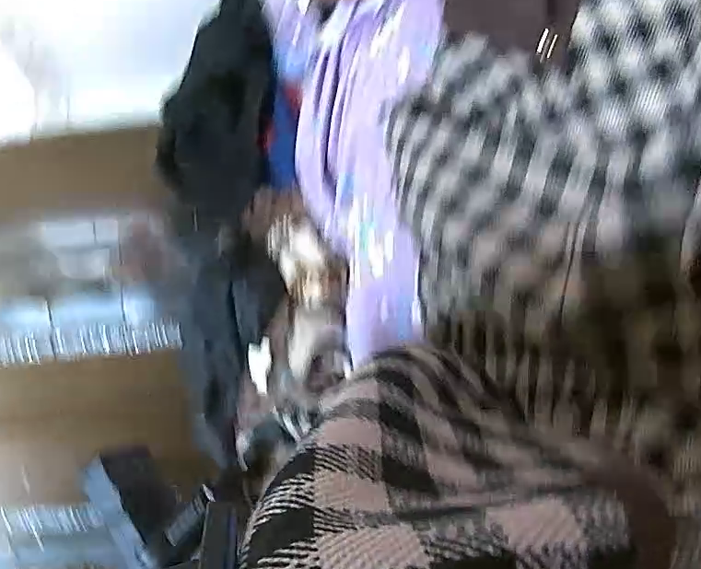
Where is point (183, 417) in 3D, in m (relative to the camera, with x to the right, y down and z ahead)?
(-0.413, 0.330, 1.336)

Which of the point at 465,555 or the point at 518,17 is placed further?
the point at 518,17

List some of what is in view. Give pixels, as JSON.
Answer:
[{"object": "coat", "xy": [666, 179]}]

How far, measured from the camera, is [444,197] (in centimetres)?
33.9

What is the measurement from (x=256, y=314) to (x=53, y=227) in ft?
2.71

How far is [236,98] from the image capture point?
34.51 inches

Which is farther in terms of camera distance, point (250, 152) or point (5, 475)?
point (5, 475)

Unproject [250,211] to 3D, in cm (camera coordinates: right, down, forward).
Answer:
(-15.8, -11.9, 89.5)

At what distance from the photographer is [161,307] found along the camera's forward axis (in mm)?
1362

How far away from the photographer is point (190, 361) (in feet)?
2.61

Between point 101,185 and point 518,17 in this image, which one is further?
point 101,185

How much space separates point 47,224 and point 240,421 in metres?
0.89

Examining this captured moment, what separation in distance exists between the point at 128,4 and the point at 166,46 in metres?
0.20

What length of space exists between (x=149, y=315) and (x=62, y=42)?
2.305ft

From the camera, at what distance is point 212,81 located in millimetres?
868

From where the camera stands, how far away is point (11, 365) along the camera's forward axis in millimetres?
1213

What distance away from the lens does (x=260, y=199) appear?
0.88 metres

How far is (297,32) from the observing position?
2.233 feet
